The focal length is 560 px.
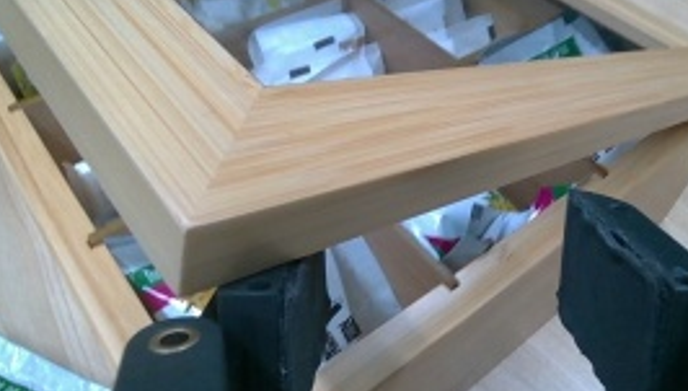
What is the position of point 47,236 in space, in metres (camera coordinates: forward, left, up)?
(0.163, 0.081, -0.011)

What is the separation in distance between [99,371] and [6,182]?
0.380ft

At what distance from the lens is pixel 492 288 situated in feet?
0.49

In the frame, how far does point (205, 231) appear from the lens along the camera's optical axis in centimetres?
7.0

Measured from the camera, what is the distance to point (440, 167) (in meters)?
0.09

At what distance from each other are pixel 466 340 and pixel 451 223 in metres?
0.04

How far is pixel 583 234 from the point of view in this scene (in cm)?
8.6

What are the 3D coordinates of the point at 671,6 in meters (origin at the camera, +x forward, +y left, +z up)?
(0.392, -0.242, 0.140)

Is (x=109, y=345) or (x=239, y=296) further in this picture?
(x=109, y=345)

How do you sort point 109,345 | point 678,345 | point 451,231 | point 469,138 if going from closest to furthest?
point 678,345, point 469,138, point 109,345, point 451,231

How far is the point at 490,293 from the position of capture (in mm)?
149

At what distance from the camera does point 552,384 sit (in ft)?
0.68

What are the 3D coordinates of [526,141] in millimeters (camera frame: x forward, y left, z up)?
(106, -36, 11)

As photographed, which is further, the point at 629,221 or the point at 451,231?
the point at 451,231

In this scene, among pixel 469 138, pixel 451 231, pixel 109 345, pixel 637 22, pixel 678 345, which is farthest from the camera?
pixel 637 22

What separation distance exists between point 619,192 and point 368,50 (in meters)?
0.12

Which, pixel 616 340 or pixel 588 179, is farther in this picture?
pixel 588 179

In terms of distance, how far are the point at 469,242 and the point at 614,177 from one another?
0.06m

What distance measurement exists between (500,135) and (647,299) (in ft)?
0.14

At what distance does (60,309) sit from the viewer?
231 millimetres

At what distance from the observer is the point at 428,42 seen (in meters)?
0.22

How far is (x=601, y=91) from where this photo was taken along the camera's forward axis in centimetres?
15.0

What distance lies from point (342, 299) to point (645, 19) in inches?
6.85
